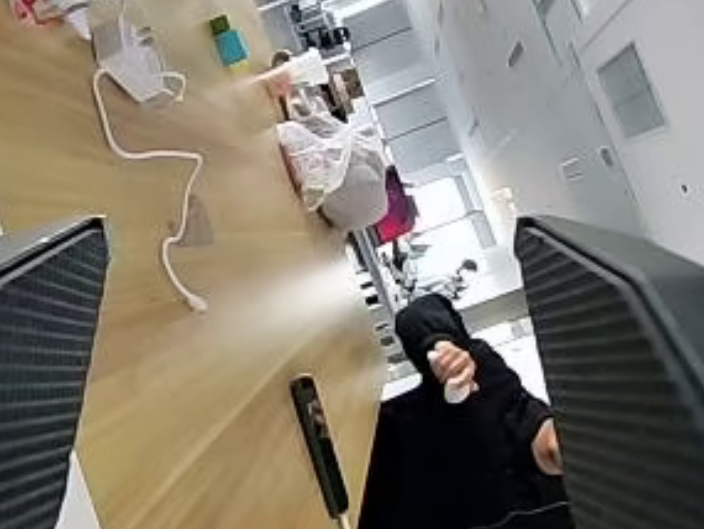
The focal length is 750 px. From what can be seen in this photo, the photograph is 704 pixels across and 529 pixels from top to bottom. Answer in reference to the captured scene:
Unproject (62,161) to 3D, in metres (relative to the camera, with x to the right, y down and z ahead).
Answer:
(-0.190, -0.068, 0.483)

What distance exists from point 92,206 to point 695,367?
0.49m

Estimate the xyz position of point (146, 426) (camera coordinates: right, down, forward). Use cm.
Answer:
(-12.7, 9.9, 47.1)

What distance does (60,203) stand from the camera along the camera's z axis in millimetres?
459

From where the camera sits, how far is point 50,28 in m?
0.53

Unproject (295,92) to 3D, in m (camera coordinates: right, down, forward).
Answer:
(-0.119, -0.359, 1.532)

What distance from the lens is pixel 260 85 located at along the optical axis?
4.389ft

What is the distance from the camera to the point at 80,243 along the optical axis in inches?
3.69

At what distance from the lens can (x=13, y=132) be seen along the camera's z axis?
1.401ft

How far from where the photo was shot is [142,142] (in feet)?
2.11

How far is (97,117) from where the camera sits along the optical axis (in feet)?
1.84

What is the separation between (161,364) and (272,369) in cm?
28.6

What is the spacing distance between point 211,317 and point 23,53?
0.28m

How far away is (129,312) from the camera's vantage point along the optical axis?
503mm

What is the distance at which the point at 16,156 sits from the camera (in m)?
0.42
